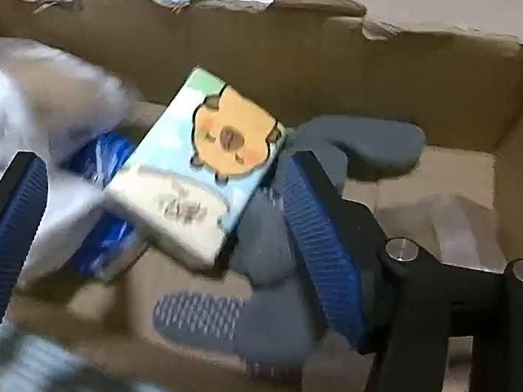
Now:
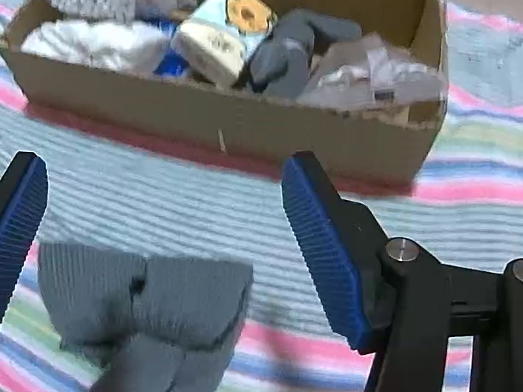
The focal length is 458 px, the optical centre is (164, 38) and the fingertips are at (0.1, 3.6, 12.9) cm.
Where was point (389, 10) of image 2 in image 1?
[473, 104]
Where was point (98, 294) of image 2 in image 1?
out of view
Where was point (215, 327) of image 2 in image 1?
out of view
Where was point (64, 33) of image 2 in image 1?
out of view
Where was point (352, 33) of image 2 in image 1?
[408, 153]
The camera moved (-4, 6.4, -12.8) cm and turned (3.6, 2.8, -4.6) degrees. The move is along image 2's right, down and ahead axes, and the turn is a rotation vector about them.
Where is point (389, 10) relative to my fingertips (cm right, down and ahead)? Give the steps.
In image 1: (473, 104)
Lens distortion: too large to triangulate
Estimated depth ≈ 27.8 cm
Right of the camera ≈ 15.0 cm
Down from the camera ≈ -1.9 cm
From the fingertips = (right, down, depth) − fingertips = (15.0, -1.9, 27.8) − (0.1, 3.6, 12.9) = (14.9, -5.5, 14.9) cm
Between the fingers? no
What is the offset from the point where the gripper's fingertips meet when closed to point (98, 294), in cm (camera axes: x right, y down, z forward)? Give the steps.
In image 1: out of view, so can't triangulate
Estimated depth ≈ 18.7 cm
Right of the camera ≈ -3.1 cm
Down from the camera ≈ 11.9 cm
From the fingertips = (right, down, depth) − fingertips = (-3.1, 11.9, 18.7) − (0.1, 3.6, 12.9) = (-3.2, 8.3, 5.8) cm
Between the fingers? no
